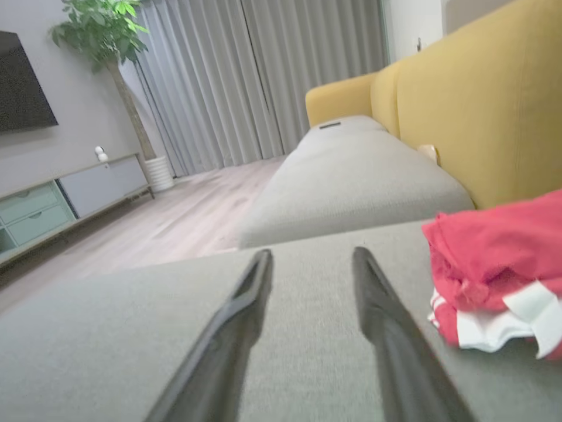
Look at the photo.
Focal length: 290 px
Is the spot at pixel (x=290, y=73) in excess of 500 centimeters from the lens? Nope.
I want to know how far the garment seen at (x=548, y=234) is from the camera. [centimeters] Approximately 19.3 centimeters.
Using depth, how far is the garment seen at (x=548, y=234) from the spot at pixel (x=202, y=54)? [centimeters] Approximately 415.0 centimeters.
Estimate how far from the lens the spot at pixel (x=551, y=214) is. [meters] Approximately 0.208 meters.
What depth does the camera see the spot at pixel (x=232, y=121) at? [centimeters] Approximately 390.2 centimeters.
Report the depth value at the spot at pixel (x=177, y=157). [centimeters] Approximately 422.8 centimeters.
